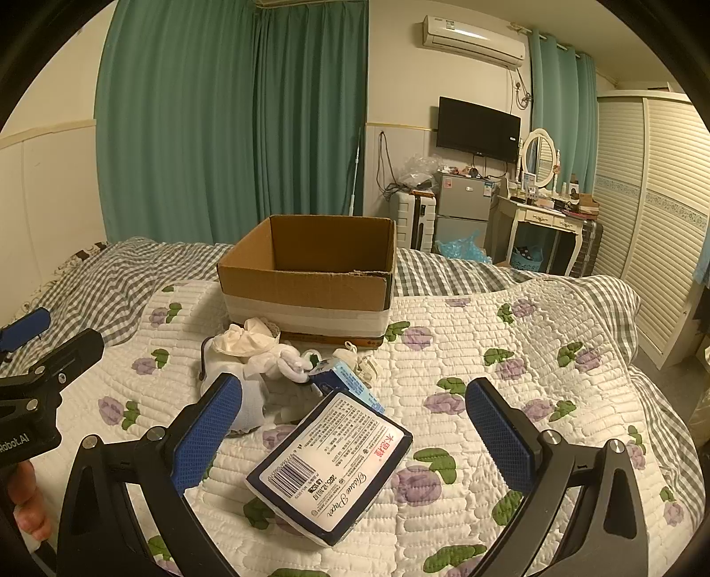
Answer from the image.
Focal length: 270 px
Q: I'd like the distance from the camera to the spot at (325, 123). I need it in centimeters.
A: 187.8 centimeters.
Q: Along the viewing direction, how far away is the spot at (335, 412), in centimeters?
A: 20.6 centimeters.
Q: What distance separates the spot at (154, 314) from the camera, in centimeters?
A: 38.7 centimeters.
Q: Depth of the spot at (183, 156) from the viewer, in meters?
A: 1.098 meters.
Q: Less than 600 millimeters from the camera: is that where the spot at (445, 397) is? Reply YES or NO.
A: YES.
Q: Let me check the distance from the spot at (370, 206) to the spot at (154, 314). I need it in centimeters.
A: 199.8 centimeters.
